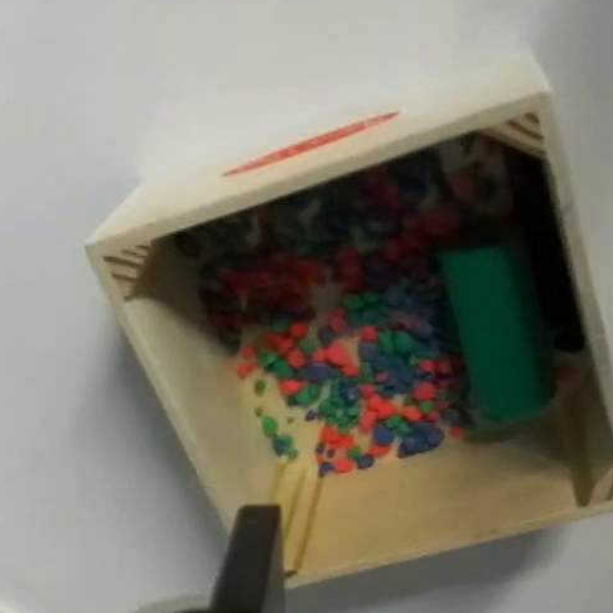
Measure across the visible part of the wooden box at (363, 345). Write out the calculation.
True size ≈ 13.6 cm
Opposite edges: (310, 138), (417, 556)
Size in the image = √((417 - 310)² + (556 - 138)²) = 431 px
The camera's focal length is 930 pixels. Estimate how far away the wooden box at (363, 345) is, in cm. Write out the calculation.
Distance = focal length × true size / size in the image = 930 × 13.6 / 431 = 29.3 cm
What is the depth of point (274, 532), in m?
0.144
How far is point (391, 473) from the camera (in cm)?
34.5
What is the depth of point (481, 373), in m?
0.305
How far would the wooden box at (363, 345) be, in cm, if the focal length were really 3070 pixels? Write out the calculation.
Distance = focal length × true size / size in the image = 3070 × 13.6 / 431 = 96.9 cm
